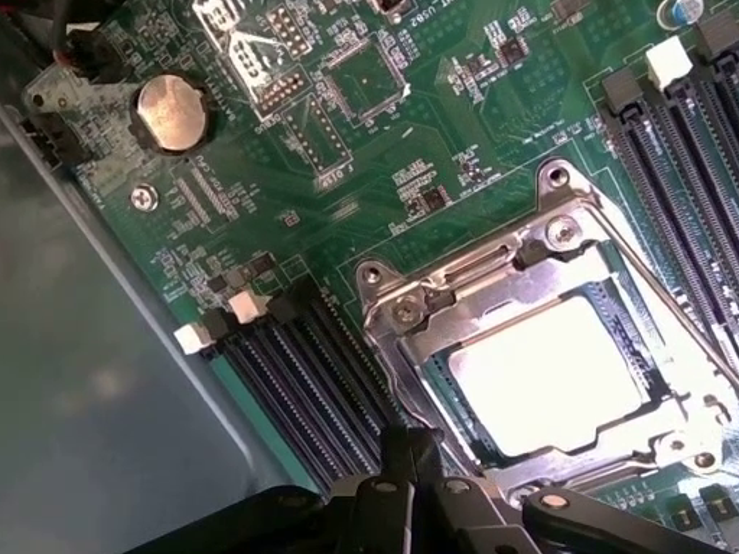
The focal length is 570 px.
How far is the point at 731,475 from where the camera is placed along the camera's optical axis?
0.541ft

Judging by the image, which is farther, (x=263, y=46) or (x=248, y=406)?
(x=248, y=406)

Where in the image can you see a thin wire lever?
(712, 351)

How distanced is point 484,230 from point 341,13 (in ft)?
0.217

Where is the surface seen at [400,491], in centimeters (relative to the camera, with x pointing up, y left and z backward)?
(-3.8, -0.6, -10.2)

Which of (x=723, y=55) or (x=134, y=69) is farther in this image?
(x=134, y=69)

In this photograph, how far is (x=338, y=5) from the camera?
139mm

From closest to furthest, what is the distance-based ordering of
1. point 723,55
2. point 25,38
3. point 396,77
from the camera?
point 723,55
point 396,77
point 25,38

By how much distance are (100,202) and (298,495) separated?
4.50 inches

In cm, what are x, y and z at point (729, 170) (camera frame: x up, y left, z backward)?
(2.6, -8.7, -13.6)

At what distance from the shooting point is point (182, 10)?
0.146m

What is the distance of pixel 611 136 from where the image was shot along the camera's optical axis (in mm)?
139

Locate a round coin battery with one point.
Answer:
(173, 113)

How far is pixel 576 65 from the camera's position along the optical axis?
13.5cm

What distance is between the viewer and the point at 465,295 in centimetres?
15.3

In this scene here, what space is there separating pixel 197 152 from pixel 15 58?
2.52 inches

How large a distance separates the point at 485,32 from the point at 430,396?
0.100 meters

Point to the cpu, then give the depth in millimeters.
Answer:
[553,371], 155 millimeters

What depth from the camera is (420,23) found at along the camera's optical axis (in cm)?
13.7

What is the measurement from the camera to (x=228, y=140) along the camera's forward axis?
15.6 centimetres
